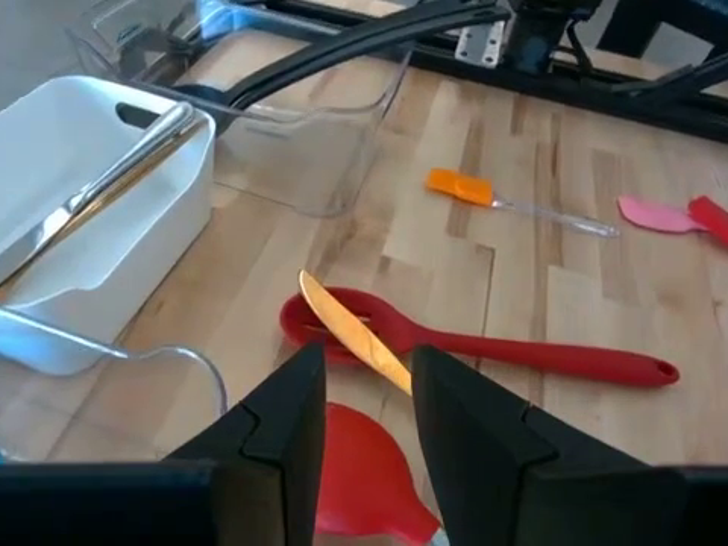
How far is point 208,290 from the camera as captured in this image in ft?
1.13

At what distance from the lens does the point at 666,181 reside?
518mm

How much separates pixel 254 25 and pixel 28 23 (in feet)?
7.69

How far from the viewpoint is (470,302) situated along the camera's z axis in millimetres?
373

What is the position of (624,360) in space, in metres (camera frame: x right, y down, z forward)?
(0.174, 0.059, 0.342)

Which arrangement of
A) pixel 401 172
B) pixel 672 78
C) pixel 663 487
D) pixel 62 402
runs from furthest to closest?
pixel 672 78, pixel 401 172, pixel 62 402, pixel 663 487

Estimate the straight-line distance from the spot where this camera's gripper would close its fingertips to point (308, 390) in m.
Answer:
0.03

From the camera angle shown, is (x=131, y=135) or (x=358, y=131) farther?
(x=358, y=131)

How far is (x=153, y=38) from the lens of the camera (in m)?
0.48

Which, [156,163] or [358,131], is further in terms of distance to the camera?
[358,131]

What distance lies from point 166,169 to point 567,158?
1.293ft

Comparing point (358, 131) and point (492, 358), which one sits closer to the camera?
point (492, 358)

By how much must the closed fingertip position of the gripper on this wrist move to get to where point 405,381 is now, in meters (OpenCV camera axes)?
(0.024, 0.047, 0.195)

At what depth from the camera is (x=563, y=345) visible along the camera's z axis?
1.130 feet

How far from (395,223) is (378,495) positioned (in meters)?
0.24

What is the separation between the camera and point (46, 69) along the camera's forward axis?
200.2 centimetres

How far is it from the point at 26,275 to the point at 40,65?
2251mm

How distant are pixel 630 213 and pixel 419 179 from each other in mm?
196

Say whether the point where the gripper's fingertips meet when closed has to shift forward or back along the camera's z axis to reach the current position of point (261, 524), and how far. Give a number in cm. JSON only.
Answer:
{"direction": "back", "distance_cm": 6.2}

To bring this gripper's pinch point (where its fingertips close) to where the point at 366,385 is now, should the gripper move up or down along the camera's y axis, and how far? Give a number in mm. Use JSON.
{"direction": "down", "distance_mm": 52}

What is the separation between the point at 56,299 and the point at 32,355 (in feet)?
0.19

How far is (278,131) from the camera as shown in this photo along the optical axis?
0.48m

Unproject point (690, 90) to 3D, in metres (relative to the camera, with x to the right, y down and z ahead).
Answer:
(0.358, -0.201, 0.567)

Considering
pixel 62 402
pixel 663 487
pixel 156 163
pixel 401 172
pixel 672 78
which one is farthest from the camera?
pixel 672 78

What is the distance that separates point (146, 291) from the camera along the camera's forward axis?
0.32m

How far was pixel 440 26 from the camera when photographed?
1.329 feet

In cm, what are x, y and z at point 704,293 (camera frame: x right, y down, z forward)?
(27.5, 1.7, 41.7)
